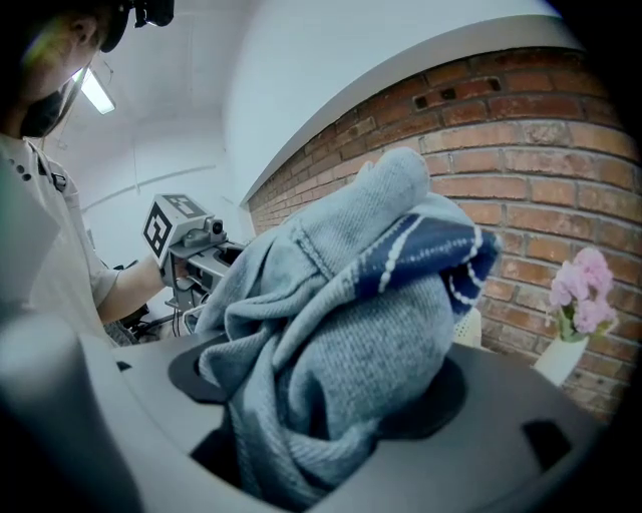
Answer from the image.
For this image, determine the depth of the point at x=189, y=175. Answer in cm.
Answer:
It's roughly 164.1 centimetres from the lens.
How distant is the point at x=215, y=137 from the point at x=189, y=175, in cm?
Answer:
Just about 72.8 centimetres.
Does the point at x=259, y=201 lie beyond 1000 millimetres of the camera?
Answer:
Yes.
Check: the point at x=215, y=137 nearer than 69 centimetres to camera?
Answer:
No.
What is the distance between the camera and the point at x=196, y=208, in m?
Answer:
It's about 0.184 metres away.
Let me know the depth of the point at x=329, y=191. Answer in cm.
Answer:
63.5 centimetres, roughly.
